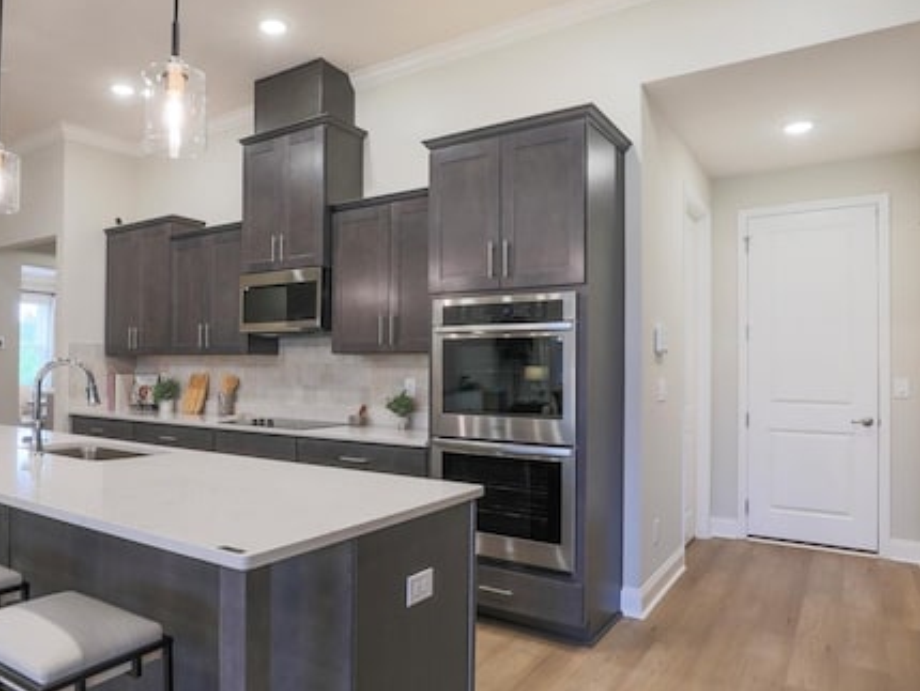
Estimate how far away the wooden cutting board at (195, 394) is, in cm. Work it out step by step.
Edges: (200, 372), (192, 416)
Real size ≈ 35.3 cm
Apparent size = √((200 - 192)² + (416 - 372)²) = 45 px
Focal length ≈ 690 px
Distance from the camera = focal length · real size / apparent size = 690 · 35.3 / 45 = 541.3 cm
